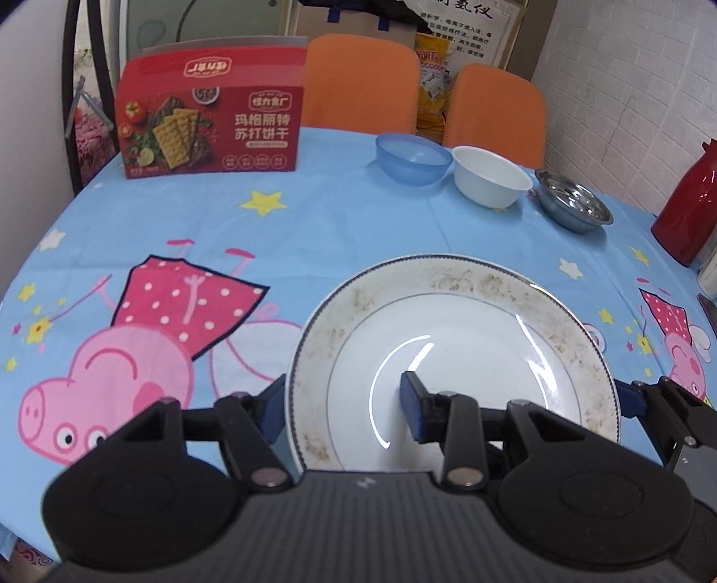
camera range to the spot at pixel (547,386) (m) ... 0.169
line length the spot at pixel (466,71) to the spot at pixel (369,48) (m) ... 0.301
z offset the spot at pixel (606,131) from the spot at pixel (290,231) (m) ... 0.477
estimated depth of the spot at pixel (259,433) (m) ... 0.076
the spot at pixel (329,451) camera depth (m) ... 0.133
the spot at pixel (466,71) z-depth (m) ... 0.801
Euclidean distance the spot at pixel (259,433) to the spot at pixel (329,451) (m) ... 0.066
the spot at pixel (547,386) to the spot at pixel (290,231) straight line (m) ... 0.247
